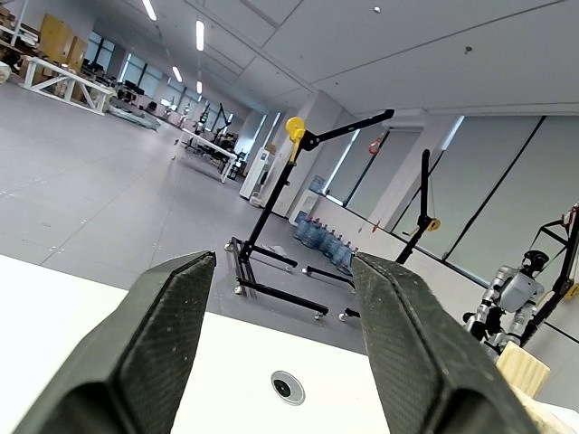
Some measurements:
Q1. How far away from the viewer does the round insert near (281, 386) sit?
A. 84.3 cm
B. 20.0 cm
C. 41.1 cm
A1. C.

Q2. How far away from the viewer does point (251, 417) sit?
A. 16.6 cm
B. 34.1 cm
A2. B.

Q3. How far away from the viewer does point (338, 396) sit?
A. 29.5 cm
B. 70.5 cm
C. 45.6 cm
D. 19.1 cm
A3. C.

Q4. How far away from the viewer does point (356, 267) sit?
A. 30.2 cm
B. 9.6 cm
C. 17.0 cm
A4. B.

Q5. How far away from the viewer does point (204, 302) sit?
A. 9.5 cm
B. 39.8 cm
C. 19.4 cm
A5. A.

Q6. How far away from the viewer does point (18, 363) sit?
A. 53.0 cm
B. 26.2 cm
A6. B.

